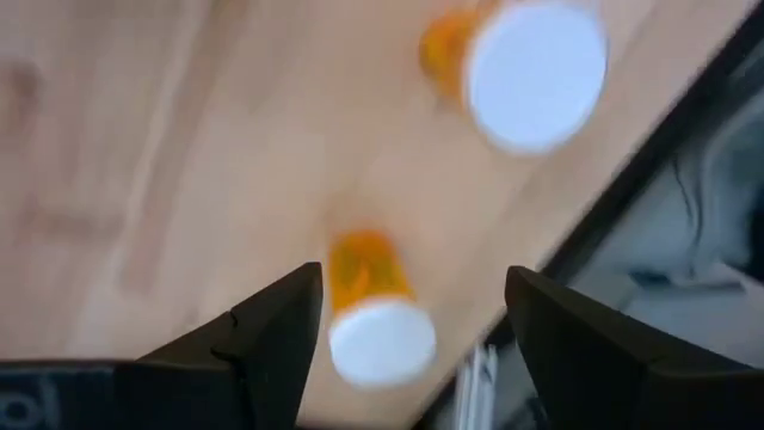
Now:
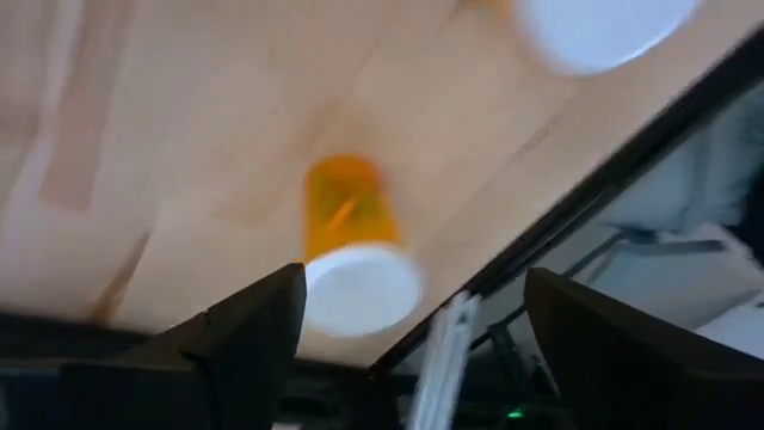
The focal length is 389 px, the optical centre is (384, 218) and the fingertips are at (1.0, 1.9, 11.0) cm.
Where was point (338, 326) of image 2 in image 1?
[367, 377]
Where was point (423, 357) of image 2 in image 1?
[453, 413]
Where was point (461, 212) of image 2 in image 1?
[464, 269]
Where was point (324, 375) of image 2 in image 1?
out of view
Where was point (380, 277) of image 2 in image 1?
[397, 326]
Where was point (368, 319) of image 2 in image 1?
[391, 365]
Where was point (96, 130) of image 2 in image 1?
[163, 225]
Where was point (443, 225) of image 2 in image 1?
[450, 283]
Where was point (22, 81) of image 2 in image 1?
[113, 190]
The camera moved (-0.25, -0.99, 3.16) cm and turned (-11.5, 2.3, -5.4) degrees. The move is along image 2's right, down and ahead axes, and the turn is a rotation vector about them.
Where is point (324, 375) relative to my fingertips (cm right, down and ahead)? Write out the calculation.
In image 1: out of view, so can't triangulate
Depth ~ 28.2 cm
Right of the camera = (x - centre x) * depth / focal length = (324 - 384) * 28.2 / 389 = -4.3 cm
Down from the camera = (y - centre y) * depth / focal length = (375 - 218) * 28.2 / 389 = 11.4 cm
From the fingertips = (right, down, depth) - fingertips = (-4.3, 11.4, 28.2) - (1.0, 1.9, 11.0) = (-5.3, 9.5, 17.2) cm
Between the fingers? no
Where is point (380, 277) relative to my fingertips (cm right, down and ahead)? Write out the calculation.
In image 1: (397, 326)
Lens distortion: small
Without the rotation = (397, 326) rotated by (11.5, -2.3, 5.4) degrees = (375, 245)
Parallax in y = 245 - 277 = -32 px
Pixels from centre = 245 - 218 = 27 px
Depth = (focal length * move down - pixels from centre * move ahead) / parallax = (389 * (-0.99) - 27 * 3.16) / (-32) = (-385.11 - 85.32) / (-32) = -470.43 / (-32) = 14.7 cm
Right of the camera = (x - centre x) * depth / focal length = (380 - 384) * 14.7 / 389 = -0.2 cm
Down from the camera = (y - centre y) * depth / focal length = (277 - 218) * 14.7 / 389 = 2.2 cm
From the fingertips = (right, down, depth) - fingertips = (-0.2, 2.2, 14.7) - (1.0, 1.9, 11.0) = (-1.2, 0.3, 3.7) cm
Between the fingers? no
